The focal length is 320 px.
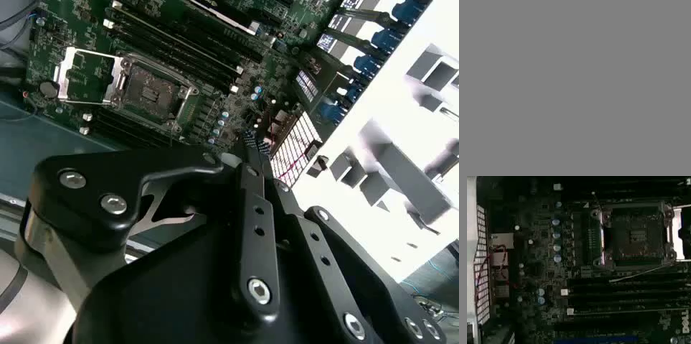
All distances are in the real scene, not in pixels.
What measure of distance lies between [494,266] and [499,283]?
2.0cm

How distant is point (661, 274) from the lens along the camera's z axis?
0.369 meters

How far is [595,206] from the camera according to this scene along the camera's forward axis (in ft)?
1.191

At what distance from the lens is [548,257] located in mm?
360

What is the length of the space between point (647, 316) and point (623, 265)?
64 mm

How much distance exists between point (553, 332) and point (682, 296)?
0.150 metres

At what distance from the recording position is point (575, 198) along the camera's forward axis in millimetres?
360

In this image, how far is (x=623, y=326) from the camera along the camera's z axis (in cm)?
36.9

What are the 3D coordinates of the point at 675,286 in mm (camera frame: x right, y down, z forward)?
(108, 29, 369)

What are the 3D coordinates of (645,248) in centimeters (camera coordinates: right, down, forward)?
(7.4, -1.4, 36.6)

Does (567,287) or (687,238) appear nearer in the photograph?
(567,287)

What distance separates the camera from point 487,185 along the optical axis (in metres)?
0.256

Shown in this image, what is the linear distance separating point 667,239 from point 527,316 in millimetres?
179

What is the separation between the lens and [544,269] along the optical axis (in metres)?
0.360

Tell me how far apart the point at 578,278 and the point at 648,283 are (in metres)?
0.079

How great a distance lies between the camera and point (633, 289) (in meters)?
0.367

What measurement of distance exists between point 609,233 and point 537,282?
9.7 cm

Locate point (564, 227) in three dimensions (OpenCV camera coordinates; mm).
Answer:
(-17, -37, 360)

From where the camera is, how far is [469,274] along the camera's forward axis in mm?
207
